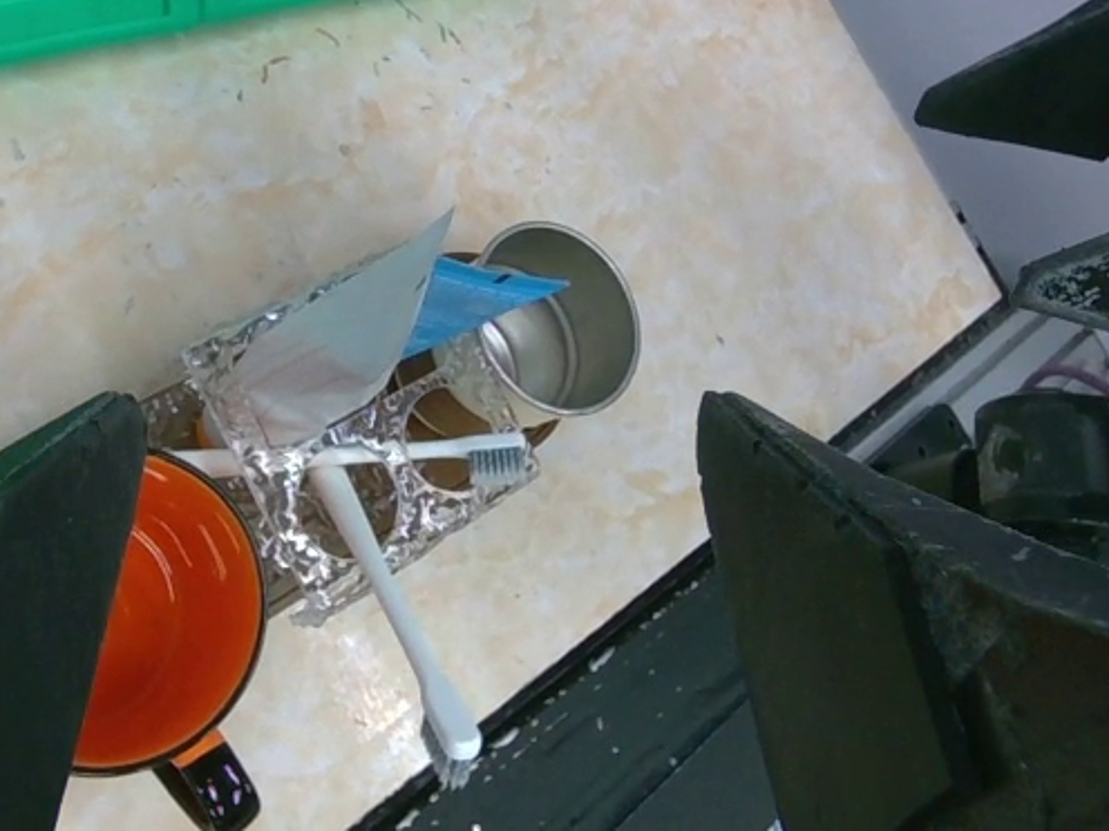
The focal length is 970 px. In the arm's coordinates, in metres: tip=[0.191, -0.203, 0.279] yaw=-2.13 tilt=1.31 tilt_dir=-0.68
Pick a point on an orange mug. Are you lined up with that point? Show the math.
Orange mug: at (179, 653)
Spot straight below the gripper: (168, 569)
Gap right in the image ≈ 0.006 m
Gap up in the image ≈ -0.025 m
Image right, in the arm's axes = (cos(yaw), sin(yaw)) = (cos(-2.13), sin(-2.13)) = (-0.531, -0.848)
Image up, in the arm's axes = (-sin(yaw), cos(yaw)) = (0.848, -0.531)
Move = gap right · image right + gap up · image up = 0.006 · (-0.531, -0.848) + (-0.025) · (0.848, -0.531) = (-0.024, 0.008) m
New position = tip + move = (0.191, -0.203) + (-0.024, 0.008) = (0.167, -0.195) m
Length of the move = √((-0.024)² + 0.008²) = 0.025 m
Lined up (within 0.02 m)? 0.025 ≥ 0.02, so no
